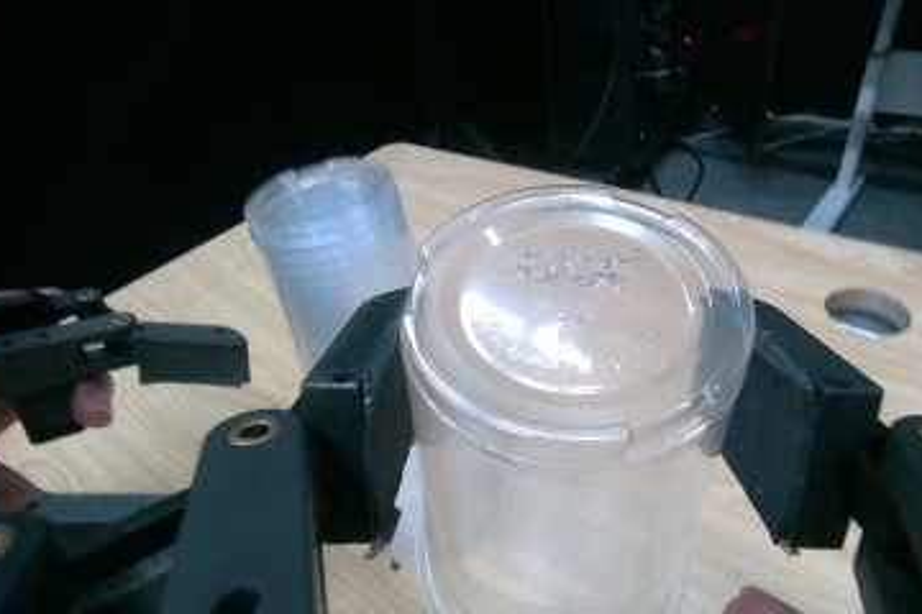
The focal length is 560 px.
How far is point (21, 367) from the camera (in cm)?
18.5
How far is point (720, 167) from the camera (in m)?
1.82
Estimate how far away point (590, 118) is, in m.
1.52
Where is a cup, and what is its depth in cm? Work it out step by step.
Location: (580, 321)
Edges: (411, 400), (731, 400)
Span in pixels = 731 - 411 = 320 px
Real span ≈ 4.4 cm
Distance = focal length · real span / span in pixels = 560 · 4.4 / 320 = 7.7 cm
